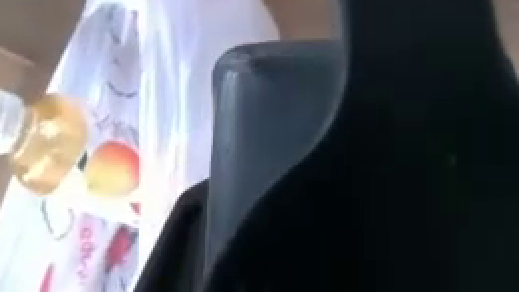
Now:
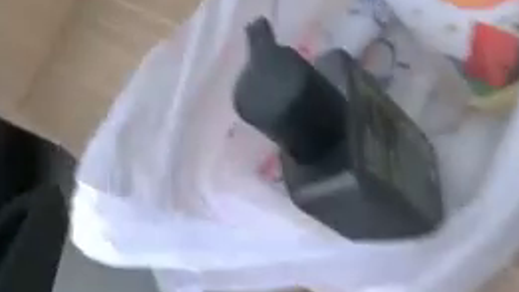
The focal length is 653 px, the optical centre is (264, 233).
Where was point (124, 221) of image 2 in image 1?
out of view
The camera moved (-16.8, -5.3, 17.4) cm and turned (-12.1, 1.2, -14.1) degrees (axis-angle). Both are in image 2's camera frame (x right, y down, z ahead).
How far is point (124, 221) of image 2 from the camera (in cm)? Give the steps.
Same point in image 1: out of view, so can't triangulate
Depth by eye ≈ 27.9 cm
